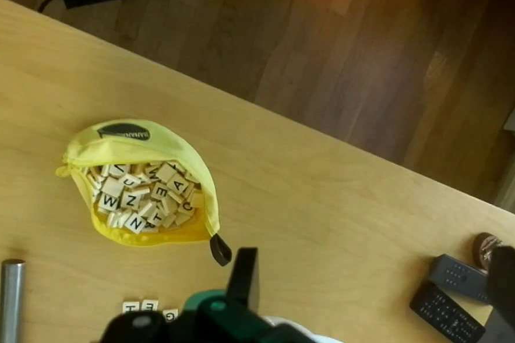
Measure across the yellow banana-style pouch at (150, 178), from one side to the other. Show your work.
Actual size: about 13.7 cm
Edge pixels: (136, 245), (162, 126)
Size in pixels = sqrt((162 - 136)^2 + (245 - 126)^2) = 122 px
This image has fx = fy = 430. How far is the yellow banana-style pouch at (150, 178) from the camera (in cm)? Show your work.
Depth = focal length * actual size / size in pixels = 430 * 13.7 / 122 = 48.3 cm
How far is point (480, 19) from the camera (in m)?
1.42
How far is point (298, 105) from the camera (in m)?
1.30
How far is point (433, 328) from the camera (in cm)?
72.0
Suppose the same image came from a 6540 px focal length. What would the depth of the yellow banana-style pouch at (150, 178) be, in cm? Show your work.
Depth = focal length * actual size / size in pixels = 6540 * 13.7 / 122 = 734.4 cm
